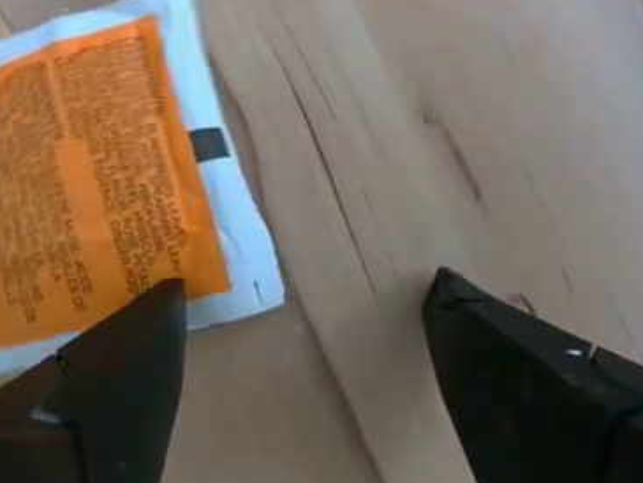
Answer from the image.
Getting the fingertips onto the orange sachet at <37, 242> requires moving 0.05 m left, 0.01 m up and 0.01 m forward.
